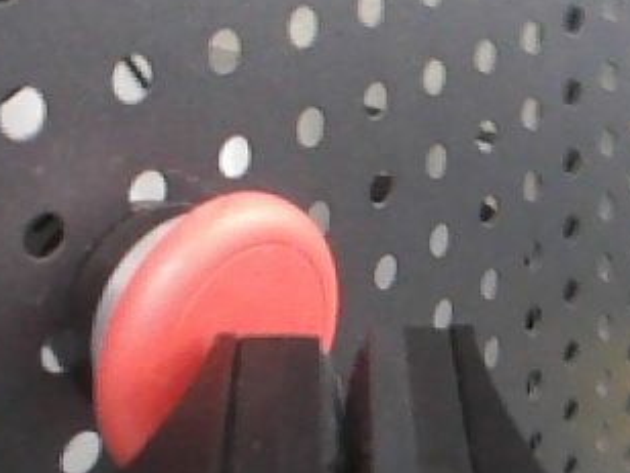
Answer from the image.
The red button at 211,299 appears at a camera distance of twelve centimetres.
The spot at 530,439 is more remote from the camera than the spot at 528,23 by four centimetres.
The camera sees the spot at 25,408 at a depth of fourteen centimetres.
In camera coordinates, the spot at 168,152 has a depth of fourteen centimetres.
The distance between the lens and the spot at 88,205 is fourteen centimetres.
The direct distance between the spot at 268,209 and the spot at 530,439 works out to thirteen centimetres.
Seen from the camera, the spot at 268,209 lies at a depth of thirteen centimetres.
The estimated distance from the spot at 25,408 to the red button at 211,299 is three centimetres.
